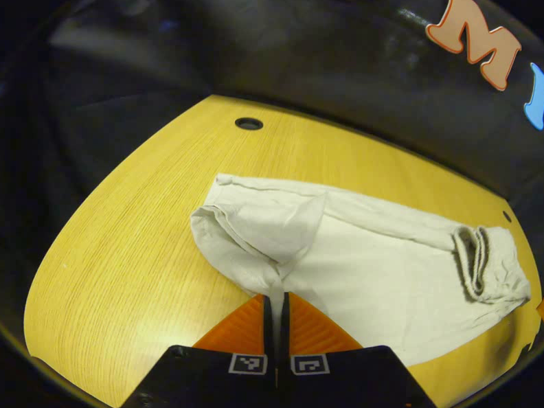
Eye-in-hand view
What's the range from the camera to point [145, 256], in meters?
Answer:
It's 0.179 m away.
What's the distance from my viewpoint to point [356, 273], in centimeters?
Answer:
Close to 19.6 cm.
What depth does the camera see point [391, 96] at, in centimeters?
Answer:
Depth: 42.1 cm.
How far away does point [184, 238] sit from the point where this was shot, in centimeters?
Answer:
20.5 cm or so.
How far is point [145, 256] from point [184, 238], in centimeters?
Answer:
Best guess: 4.6 cm.
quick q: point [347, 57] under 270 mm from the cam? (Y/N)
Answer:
N
